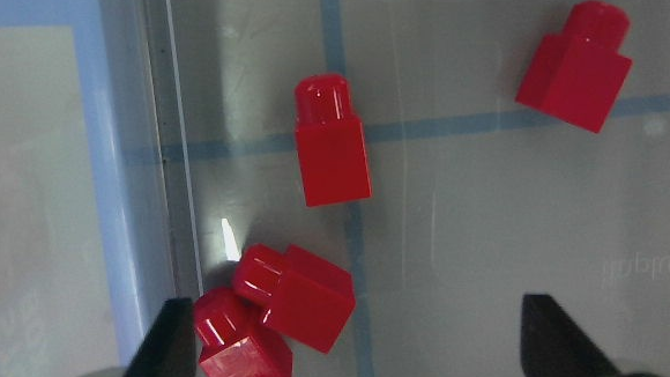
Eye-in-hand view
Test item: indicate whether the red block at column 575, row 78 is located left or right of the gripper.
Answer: Right.
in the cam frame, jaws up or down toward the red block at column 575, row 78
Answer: Up.
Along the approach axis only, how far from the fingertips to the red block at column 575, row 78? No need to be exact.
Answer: Roughly 0.09m.
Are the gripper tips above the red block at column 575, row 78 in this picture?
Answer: No.
